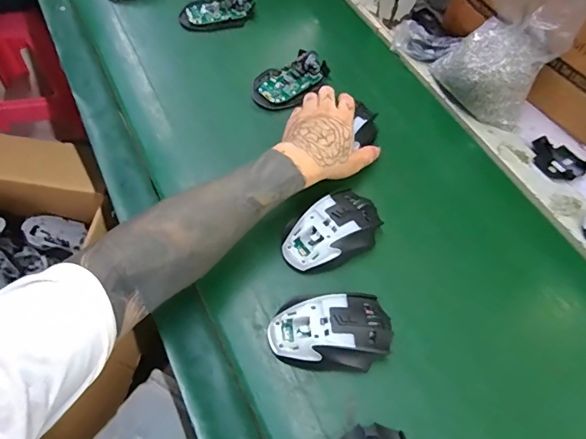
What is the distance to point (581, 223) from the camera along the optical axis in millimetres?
524

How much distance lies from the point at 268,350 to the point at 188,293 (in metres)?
0.10

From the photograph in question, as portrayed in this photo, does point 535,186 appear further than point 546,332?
No

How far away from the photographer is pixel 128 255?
1.085 ft

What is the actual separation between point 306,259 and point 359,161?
5.27 inches

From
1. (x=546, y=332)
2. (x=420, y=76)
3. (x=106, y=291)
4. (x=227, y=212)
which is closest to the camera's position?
(x=106, y=291)

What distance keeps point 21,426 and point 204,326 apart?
0.21m

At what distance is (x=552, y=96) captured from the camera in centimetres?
62.2

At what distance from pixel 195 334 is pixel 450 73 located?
0.45m

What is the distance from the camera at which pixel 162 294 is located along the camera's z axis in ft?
1.22

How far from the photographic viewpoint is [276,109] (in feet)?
1.98

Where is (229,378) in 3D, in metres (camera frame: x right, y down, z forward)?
(-0.062, 0.152, 0.400)

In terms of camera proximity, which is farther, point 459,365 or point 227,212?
point 459,365

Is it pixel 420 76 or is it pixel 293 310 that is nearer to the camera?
pixel 293 310

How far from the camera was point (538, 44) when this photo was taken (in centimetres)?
56.3

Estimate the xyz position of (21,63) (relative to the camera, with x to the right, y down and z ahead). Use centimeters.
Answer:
(-104.0, -59.2, 158.9)

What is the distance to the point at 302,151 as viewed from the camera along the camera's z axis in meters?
0.46

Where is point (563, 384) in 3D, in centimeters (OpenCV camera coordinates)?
(40.0, 25.0, 67.7)

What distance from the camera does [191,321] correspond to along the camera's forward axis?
425 mm

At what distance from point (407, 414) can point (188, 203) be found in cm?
60.1

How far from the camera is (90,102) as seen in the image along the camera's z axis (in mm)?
568

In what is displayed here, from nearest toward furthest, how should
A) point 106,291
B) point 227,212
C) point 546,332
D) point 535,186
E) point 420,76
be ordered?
point 106,291, point 227,212, point 535,186, point 420,76, point 546,332

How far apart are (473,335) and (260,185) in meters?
0.55
